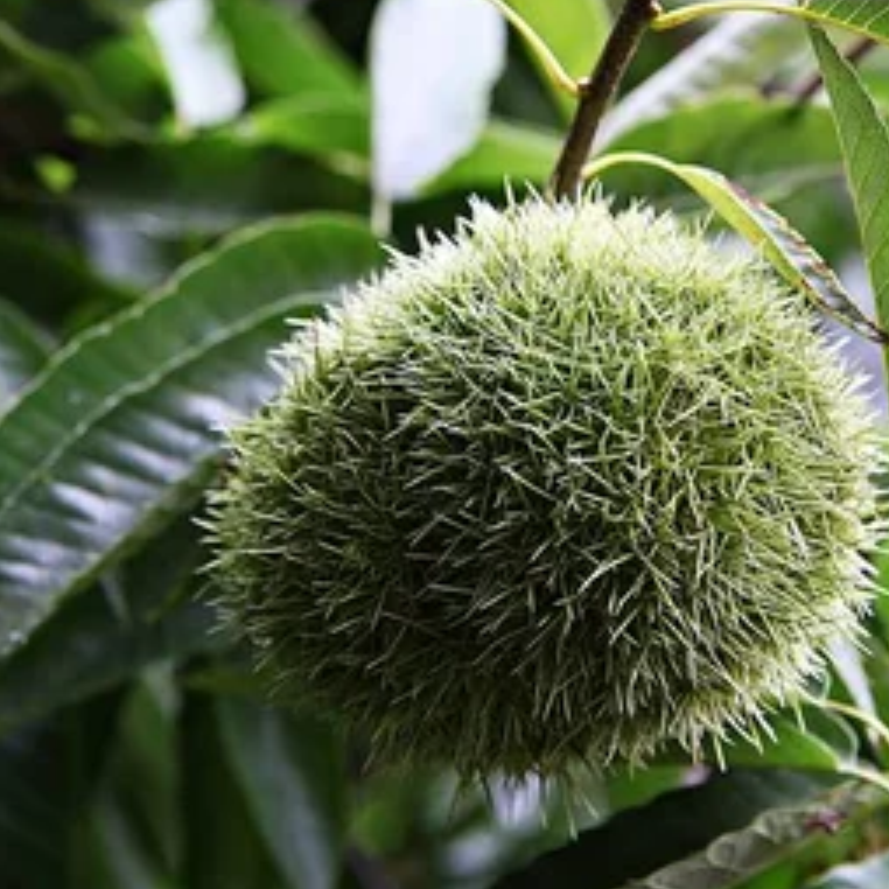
**Question:** How wide does the spiky chestnut husk @ (554,495) measure?
A: 24.8 cm B: 7.4 cm C: 45.5 cm D: 13.5 cm
**Answer:** B

